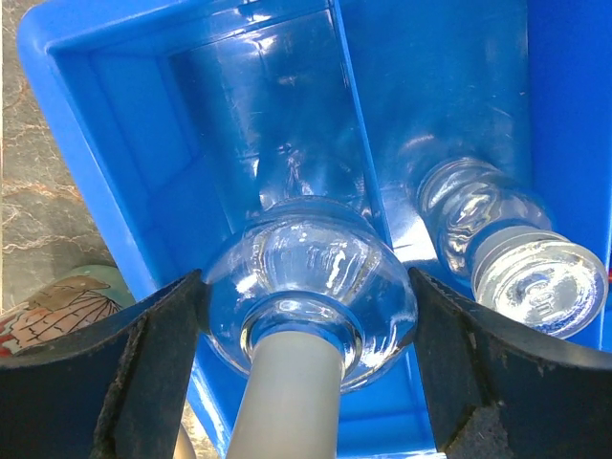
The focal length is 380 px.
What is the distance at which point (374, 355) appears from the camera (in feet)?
0.384

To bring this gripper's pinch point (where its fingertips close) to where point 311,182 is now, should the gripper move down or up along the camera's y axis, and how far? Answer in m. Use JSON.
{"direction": "up", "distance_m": 0.045}

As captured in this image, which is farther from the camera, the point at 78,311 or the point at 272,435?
the point at 78,311

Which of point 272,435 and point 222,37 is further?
point 222,37

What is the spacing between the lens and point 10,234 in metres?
0.225

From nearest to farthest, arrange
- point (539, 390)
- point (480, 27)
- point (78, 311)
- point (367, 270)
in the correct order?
point (539, 390), point (367, 270), point (480, 27), point (78, 311)

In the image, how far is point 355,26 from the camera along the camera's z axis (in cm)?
16.9

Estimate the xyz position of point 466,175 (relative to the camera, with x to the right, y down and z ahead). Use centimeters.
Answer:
(7.0, -2.5, 16.8)

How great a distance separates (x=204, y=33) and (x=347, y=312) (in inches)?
5.33

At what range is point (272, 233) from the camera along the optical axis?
0.389 feet

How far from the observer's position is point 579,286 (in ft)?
0.373

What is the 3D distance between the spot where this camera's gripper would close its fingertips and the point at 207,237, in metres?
0.058

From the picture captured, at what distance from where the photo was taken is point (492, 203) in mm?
142

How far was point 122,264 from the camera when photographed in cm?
12.8

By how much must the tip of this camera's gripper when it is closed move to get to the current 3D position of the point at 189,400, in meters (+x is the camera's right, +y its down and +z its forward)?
(-0.049, 0.053, 0.007)

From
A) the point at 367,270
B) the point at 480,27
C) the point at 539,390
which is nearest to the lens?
the point at 539,390

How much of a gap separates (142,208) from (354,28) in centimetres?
12.2

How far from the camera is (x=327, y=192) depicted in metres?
0.202

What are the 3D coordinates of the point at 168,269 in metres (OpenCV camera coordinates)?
(-0.053, 0.014, 0.138)

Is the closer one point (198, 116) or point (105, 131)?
point (105, 131)

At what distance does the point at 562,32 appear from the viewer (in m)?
0.144

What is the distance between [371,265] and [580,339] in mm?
122

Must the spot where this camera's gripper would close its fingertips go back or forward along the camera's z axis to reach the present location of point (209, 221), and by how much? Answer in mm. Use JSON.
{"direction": "forward", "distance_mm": 36}

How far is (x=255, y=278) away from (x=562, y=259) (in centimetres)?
9.1

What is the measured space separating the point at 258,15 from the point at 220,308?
13.1 cm

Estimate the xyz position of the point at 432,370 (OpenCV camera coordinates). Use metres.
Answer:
(0.038, 0.044, 0.116)

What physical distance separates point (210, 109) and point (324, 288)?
0.398ft
